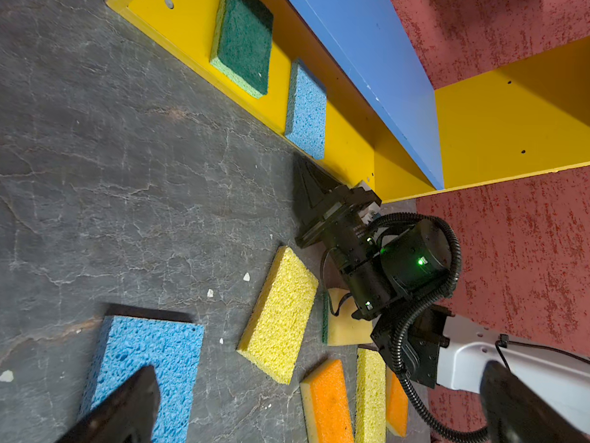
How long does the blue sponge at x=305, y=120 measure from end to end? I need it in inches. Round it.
5 in
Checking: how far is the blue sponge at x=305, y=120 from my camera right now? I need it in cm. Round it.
45 cm
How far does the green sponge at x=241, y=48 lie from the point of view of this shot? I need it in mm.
354 mm
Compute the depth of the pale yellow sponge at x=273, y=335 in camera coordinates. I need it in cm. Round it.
34 cm
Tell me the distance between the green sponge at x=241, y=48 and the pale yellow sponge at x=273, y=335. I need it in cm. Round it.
29 cm
